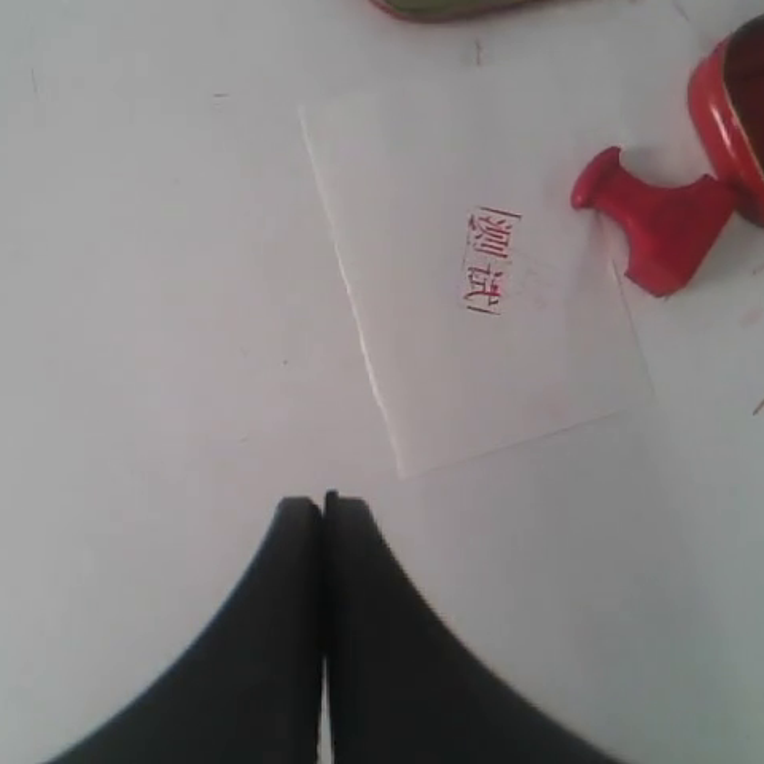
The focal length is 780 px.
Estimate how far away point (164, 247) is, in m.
0.27
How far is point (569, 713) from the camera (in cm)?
27.4
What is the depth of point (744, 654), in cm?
28.8
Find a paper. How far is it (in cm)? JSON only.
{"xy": [495, 330], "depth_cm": 28.9}
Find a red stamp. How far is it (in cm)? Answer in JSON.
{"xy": [492, 226], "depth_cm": 29.5}
